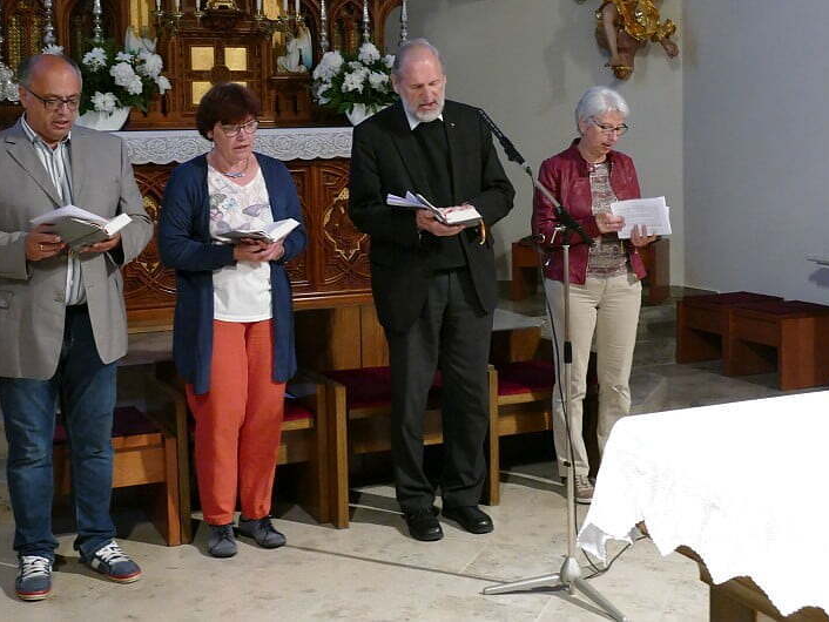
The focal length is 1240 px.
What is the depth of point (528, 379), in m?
5.289
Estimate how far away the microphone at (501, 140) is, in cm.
374.8
